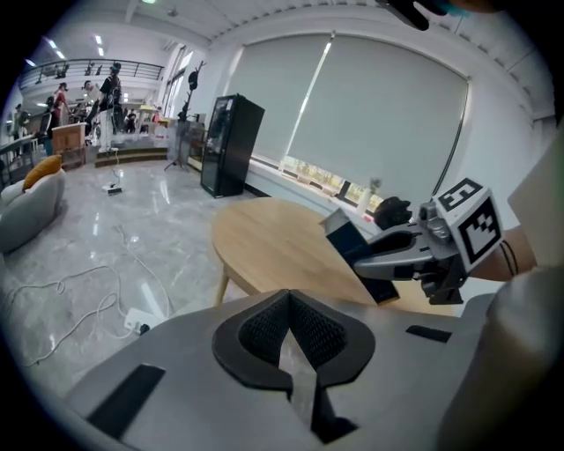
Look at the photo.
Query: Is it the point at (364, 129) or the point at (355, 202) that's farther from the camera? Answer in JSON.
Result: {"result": "point at (355, 202)"}
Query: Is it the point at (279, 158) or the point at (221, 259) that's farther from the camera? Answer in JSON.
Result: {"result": "point at (279, 158)"}
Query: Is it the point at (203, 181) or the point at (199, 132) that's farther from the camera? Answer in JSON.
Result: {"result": "point at (199, 132)"}
